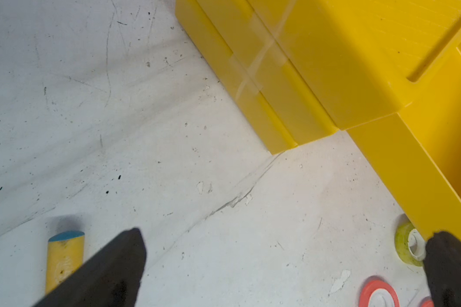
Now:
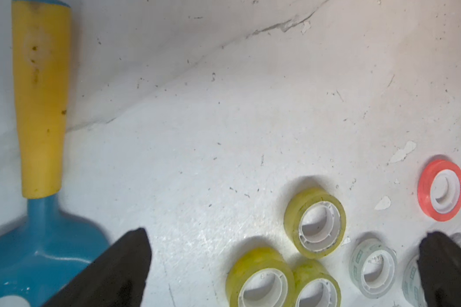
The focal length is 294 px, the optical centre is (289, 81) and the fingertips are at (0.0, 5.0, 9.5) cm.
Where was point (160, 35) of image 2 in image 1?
[143, 234]
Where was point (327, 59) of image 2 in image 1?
[267, 219]
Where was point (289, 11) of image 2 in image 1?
[234, 191]
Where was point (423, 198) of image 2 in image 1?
out of view
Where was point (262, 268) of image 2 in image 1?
out of view
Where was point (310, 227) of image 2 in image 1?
out of view
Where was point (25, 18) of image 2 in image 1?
[56, 253]
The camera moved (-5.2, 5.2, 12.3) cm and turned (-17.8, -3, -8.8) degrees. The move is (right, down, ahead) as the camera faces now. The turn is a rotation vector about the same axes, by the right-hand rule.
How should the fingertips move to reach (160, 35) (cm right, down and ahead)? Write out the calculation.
In image 1: (143, 234)
Lens distortion: small, but non-square pixels can throw off triangulation
Depth ≈ 19.7 cm
Right of the camera ≈ -8.6 cm
Down from the camera ≈ -2.9 cm
From the fingertips = (right, down, depth) - fingertips = (-8.6, -2.9, 19.7) - (0.0, 5.0, 9.5) = (-8.6, -7.9, 10.2) cm
Between the fingers? no
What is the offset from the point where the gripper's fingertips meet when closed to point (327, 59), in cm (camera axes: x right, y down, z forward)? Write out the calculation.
In image 1: (267, 219)
Lens distortion: small, but non-square pixels can throw off triangulation
Depth ≈ 24.4 cm
Right of the camera = (x - centre x) · depth / focal length = (327 - 289) · 24.4 / 294 = 3.2 cm
Down from the camera = (y - centre y) · depth / focal length = (59 - 81) · 24.4 / 294 = -1.8 cm
From the fingertips = (right, down, depth) - fingertips = (3.2, -1.8, 24.4) - (0.0, 5.0, 9.5) = (3.2, -6.8, 14.9) cm
Between the fingers? no
